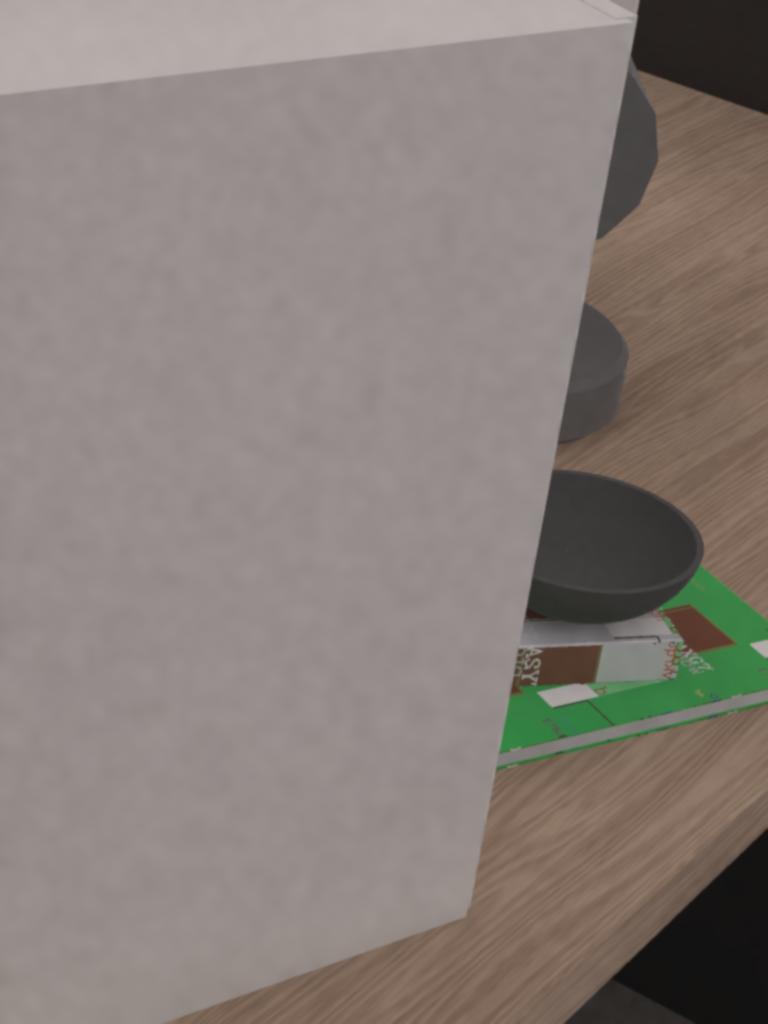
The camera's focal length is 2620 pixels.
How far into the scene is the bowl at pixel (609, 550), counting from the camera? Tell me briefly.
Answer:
Close to 1.152 m.
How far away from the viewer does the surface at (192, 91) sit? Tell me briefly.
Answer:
It's 0.718 m away.
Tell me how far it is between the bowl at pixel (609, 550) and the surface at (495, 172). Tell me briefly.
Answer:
It comes to 0.377 m.
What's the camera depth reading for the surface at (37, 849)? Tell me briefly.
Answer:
0.823 m from the camera.
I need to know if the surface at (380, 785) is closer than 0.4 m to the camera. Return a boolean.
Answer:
false
